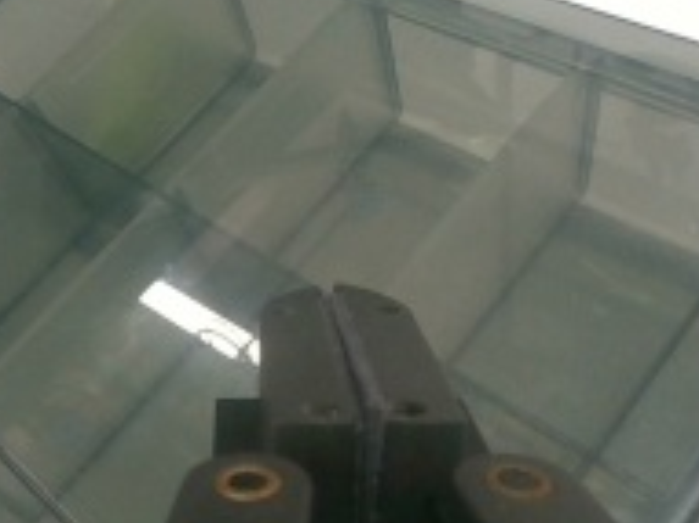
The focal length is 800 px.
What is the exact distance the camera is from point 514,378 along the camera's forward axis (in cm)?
15.9

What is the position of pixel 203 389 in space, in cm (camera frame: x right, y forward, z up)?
(-3.1, 16.7, -2.7)

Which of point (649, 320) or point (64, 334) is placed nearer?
point (64, 334)

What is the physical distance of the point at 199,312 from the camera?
0.549ft

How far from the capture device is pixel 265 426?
8.1cm

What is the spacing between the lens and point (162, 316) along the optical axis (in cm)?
15.9

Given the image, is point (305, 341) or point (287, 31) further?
point (287, 31)

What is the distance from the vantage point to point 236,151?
157mm

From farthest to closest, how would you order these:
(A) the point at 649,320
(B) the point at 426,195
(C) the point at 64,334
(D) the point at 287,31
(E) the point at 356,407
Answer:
(D) the point at 287,31, (B) the point at 426,195, (A) the point at 649,320, (C) the point at 64,334, (E) the point at 356,407

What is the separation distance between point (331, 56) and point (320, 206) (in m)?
0.036

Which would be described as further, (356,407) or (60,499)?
(60,499)

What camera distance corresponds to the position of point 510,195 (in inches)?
5.80

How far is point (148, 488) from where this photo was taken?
6.20 inches

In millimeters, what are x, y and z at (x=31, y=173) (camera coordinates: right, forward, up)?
(-73, 177, 20)

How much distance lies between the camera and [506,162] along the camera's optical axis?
0.459 ft

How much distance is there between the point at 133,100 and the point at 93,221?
32 mm

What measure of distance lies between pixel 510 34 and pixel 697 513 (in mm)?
94

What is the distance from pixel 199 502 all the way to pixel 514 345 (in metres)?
0.107

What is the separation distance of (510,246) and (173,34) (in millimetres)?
98

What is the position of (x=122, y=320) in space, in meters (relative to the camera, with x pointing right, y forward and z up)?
(-0.044, 0.151, -0.011)

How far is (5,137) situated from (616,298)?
0.133m

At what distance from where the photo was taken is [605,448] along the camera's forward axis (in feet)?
0.488

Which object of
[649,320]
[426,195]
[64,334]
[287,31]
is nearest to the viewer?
[64,334]
